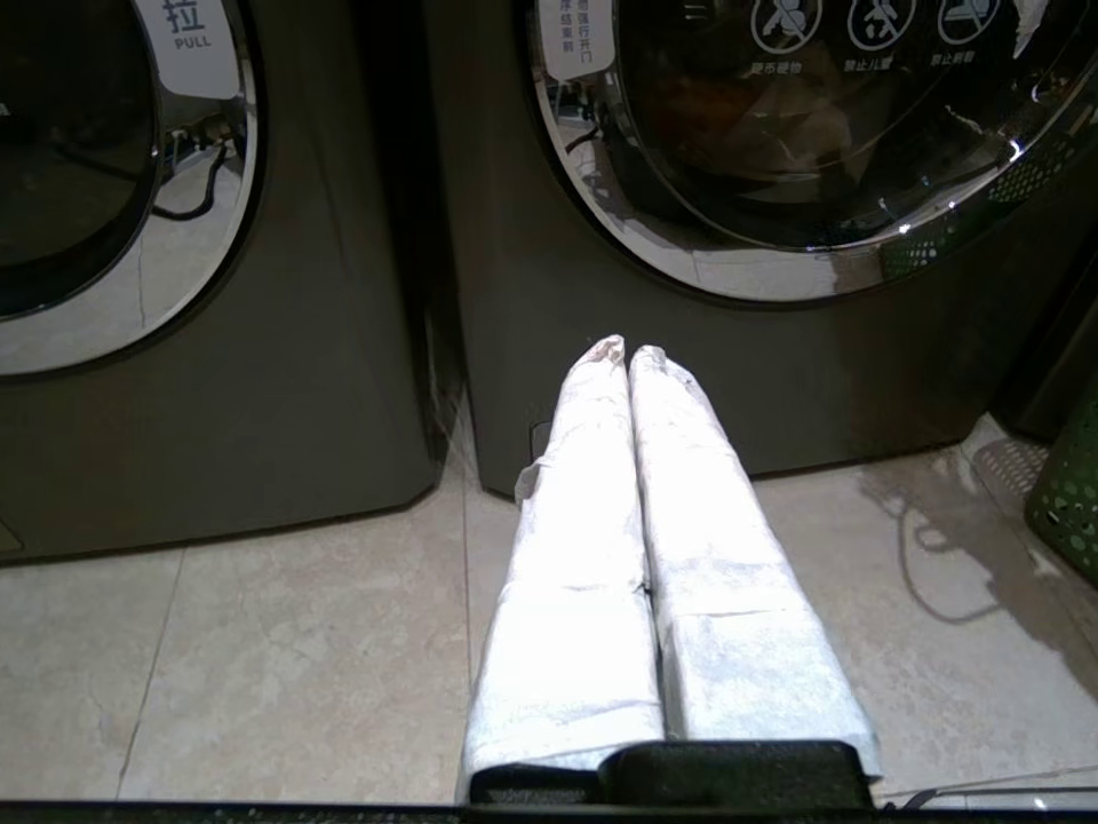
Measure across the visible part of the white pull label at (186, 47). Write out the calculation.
Physical size ≈ 5.5 cm
Edges: (154, 56), (231, 37)
Apparent size = √((231 - 154)² + (56 - 37)²) = 79 px
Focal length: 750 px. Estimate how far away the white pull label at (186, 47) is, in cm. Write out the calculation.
Depth = focal length · physical size / apparent size = 750 · 5.5 / 79 = 52.2 cm
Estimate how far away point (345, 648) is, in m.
0.821
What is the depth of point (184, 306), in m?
0.666
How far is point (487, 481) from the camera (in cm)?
94.2
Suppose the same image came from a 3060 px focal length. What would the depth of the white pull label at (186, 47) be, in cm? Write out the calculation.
Depth = focal length · physical size / apparent size = 3060 · 5.5 / 79 = 213.0 cm
